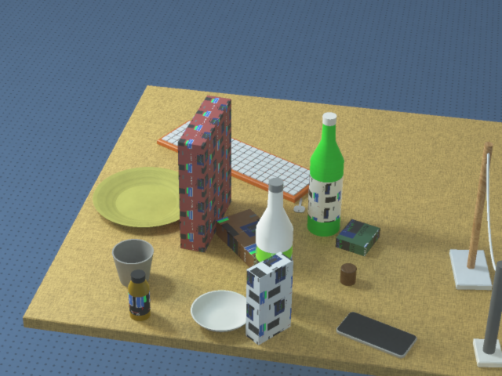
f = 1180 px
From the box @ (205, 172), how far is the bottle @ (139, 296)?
Roughly 1.0 ft in a straight line.
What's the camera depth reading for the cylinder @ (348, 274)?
Maybe 8.4 ft.
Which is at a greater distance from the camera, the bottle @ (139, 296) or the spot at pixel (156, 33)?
That's the spot at pixel (156, 33).
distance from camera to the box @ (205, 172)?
Depth: 8.4 ft.
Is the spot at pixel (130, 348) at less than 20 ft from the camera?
Yes.
